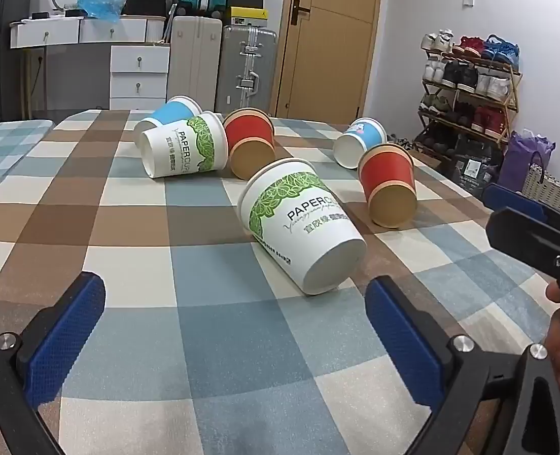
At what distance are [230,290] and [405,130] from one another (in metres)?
2.54

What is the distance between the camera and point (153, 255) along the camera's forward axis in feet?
0.74

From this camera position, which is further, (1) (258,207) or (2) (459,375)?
(1) (258,207)

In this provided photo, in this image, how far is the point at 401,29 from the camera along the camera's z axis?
2169 mm

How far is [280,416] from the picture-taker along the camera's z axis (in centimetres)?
14.0

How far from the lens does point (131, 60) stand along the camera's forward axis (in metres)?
1.43

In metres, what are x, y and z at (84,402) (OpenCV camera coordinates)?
(-0.092, 0.092, 0.116)

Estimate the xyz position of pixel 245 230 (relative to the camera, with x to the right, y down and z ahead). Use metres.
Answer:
(-0.031, 0.002, 0.281)

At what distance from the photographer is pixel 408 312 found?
0.308ft

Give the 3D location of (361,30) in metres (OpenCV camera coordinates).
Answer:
(0.806, -1.731, 2.358)

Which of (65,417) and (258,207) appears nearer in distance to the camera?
(65,417)

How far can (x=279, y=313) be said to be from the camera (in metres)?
0.20

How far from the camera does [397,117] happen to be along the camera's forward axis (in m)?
2.43

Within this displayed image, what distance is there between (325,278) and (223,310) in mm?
71

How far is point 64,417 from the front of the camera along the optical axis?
0.10 m

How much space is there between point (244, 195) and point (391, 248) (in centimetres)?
15.5

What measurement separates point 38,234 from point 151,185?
0.14 m

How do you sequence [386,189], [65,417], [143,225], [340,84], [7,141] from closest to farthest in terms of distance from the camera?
[65,417]
[143,225]
[386,189]
[7,141]
[340,84]

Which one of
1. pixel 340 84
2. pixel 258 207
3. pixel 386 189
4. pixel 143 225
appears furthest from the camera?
pixel 340 84

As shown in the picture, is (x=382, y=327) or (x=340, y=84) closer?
(x=382, y=327)

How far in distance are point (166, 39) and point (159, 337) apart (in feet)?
6.07

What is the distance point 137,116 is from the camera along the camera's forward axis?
54.8 centimetres
